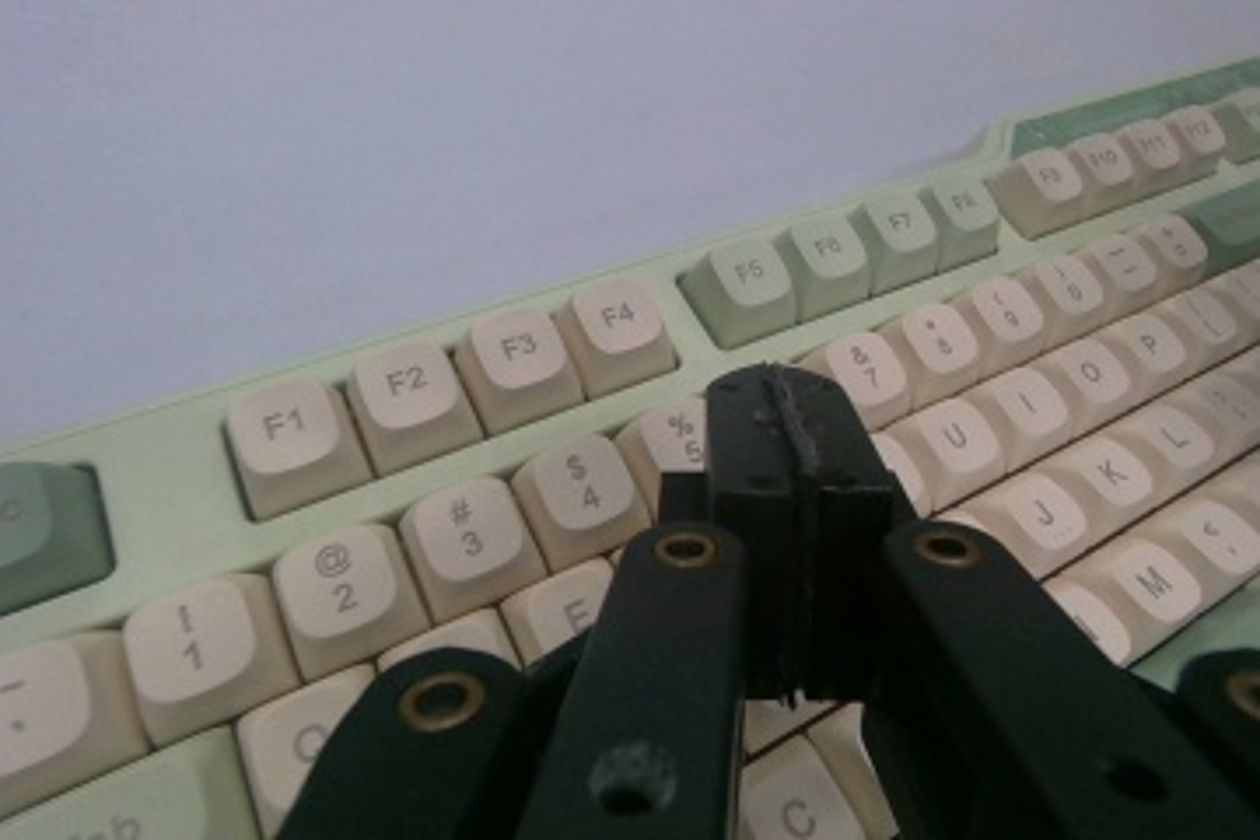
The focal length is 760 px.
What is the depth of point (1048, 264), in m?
0.164
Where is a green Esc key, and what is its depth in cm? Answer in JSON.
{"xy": [26, 523], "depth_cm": 10.1}
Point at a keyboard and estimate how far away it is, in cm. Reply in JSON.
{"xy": [362, 509], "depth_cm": 11.8}
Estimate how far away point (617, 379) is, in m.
0.137
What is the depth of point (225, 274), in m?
0.179
